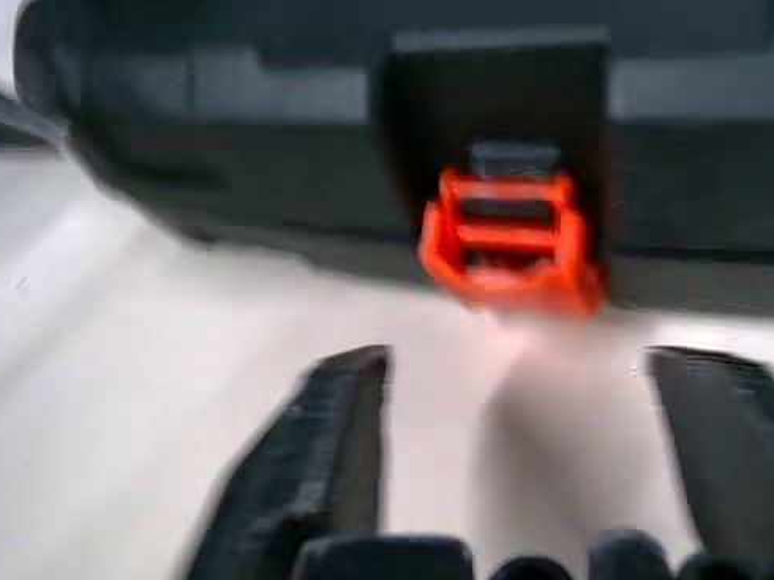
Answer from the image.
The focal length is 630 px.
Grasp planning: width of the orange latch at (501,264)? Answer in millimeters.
approx. 31 mm
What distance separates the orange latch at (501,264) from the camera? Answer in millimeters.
approx. 120 mm
